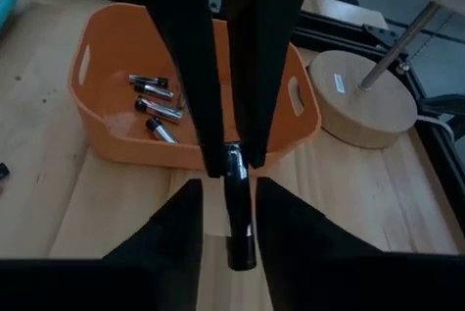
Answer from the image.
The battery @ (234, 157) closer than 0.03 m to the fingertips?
yes
